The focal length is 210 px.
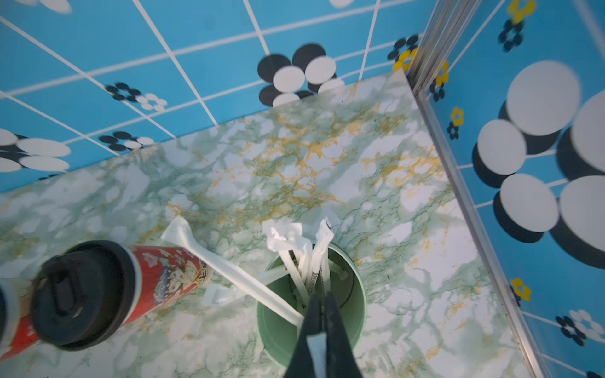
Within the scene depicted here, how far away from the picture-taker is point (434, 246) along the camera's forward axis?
0.338m

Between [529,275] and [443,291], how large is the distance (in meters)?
0.126

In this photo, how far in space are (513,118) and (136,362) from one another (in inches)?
25.34

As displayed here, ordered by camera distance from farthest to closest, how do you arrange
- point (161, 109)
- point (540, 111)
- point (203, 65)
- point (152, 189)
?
point (152, 189) → point (161, 109) → point (203, 65) → point (540, 111)

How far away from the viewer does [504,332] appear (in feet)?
1.011

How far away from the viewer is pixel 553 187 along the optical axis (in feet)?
0.836

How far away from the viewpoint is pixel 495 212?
34.3 cm

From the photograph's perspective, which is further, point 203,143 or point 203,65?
point 203,143

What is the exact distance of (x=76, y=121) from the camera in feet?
1.091

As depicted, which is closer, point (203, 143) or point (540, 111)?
point (540, 111)

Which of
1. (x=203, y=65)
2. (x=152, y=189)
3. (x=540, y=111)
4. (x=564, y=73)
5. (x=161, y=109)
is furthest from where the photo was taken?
(x=152, y=189)

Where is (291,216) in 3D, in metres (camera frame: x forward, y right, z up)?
(0.363, -0.038, -0.051)

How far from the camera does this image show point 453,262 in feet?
1.089

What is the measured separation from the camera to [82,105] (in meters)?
0.313

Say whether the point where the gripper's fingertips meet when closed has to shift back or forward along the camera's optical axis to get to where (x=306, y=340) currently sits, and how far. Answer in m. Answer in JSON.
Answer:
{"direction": "back", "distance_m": 0.029}

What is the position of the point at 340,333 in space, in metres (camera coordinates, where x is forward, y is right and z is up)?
(0.069, 0.008, -0.046)

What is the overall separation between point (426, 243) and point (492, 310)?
0.124m

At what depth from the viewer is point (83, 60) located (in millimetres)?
263

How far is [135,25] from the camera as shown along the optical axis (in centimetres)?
24.4

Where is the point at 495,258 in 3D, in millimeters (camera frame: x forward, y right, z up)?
(341, 293, -112)

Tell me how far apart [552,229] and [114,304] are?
490 millimetres

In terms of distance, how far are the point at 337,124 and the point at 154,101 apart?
0.308 meters

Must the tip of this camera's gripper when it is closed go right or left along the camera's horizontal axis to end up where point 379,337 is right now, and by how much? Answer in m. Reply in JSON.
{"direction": "right", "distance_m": 0.096}

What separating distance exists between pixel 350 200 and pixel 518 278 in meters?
0.281

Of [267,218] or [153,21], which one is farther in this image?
[267,218]

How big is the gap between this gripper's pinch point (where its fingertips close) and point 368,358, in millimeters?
297

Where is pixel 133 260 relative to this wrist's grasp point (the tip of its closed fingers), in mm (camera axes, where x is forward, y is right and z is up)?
(112, -179, -19)
